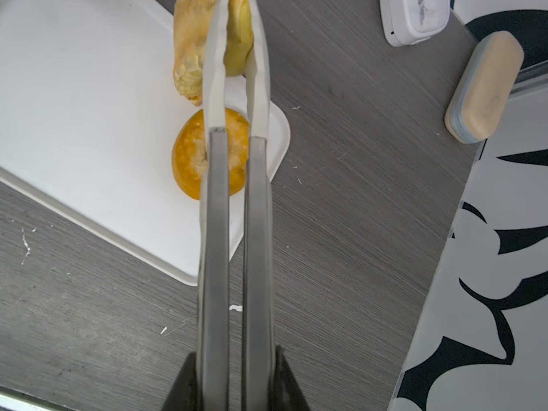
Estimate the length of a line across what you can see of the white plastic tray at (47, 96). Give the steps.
Real size ≈ 22.7 cm
Edge pixels: (45, 204), (159, 4)
Size in pixels = √((159 − 45)² + (204 − 4)²) = 230 px
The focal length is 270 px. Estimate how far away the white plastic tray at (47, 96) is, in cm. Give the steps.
Depth = focal length × real size ÷ size in pixels = 270 × 22.7 ÷ 230 = 26.6 cm
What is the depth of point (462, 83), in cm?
43.1
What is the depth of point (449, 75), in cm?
44.8
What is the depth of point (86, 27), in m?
0.272
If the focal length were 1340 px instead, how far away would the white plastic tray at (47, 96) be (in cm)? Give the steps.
Depth = focal length × real size ÷ size in pixels = 1340 × 22.7 ÷ 230 = 132.3 cm
